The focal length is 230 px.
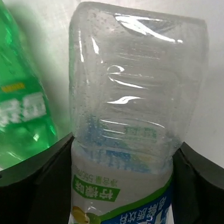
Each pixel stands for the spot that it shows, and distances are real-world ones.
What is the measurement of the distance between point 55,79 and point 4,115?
6.2 cm

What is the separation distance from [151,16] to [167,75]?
0.050 m

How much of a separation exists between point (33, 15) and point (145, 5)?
0.293 ft

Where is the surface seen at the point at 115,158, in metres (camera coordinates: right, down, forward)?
(0.002, 0.023, 0.113)

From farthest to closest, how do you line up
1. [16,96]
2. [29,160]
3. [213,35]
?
[213,35] → [16,96] → [29,160]

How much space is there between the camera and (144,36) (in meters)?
0.186

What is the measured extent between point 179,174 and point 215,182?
32mm

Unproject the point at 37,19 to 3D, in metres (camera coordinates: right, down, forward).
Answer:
(-0.059, -0.074, 0.188)

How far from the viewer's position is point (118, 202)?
109 mm

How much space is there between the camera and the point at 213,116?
0.202 m

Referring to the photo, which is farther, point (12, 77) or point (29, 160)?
point (12, 77)

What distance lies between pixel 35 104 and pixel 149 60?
96 mm

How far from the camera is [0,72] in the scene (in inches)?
5.92

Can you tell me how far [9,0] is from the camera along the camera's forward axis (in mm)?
185

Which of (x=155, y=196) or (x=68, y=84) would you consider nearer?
(x=155, y=196)

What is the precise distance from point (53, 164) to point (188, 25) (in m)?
0.153

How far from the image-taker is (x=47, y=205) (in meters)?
0.092

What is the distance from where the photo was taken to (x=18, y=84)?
0.153 m

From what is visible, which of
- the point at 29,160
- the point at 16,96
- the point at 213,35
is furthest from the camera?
the point at 213,35

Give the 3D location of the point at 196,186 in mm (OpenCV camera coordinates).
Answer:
(28, 25, 74)

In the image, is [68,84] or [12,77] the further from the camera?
[68,84]

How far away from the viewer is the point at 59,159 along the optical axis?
0.342ft

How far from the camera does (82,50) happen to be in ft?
0.630
